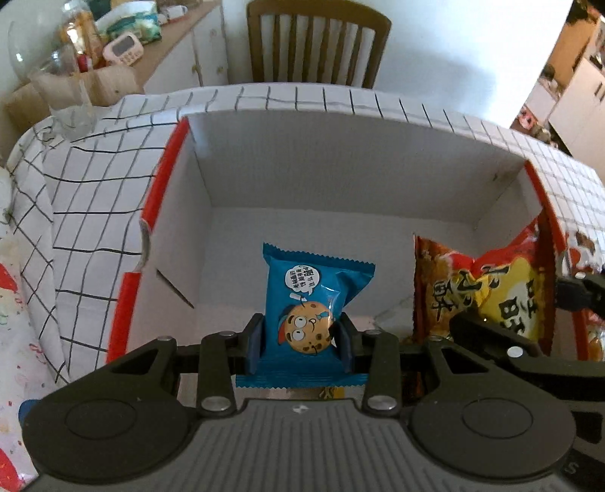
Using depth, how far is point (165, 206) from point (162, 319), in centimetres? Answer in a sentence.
The vector from point (165, 206) to point (162, 319) has a length of 6.5 cm.
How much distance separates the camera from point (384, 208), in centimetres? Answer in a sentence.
Point (384, 208) sits 24.8 cm from the camera.
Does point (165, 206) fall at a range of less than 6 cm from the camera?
Nope
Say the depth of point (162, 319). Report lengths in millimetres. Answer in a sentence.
Seen from the camera, point (162, 319) lies at a depth of 147 mm.
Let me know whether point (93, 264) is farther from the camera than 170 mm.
Yep
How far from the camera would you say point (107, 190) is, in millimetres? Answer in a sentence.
Looking through the camera, point (107, 190) is about 260 mm away.
